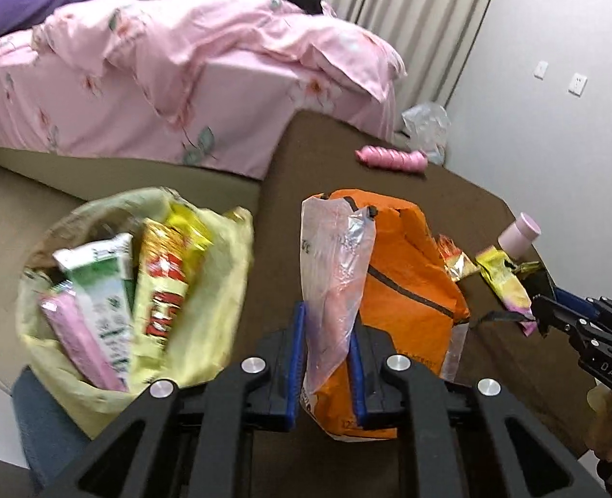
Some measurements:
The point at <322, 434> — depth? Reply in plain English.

6.2 in.

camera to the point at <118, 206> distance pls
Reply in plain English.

Depth: 10.0 in.

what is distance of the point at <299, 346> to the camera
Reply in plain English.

The depth is 3.6 in.

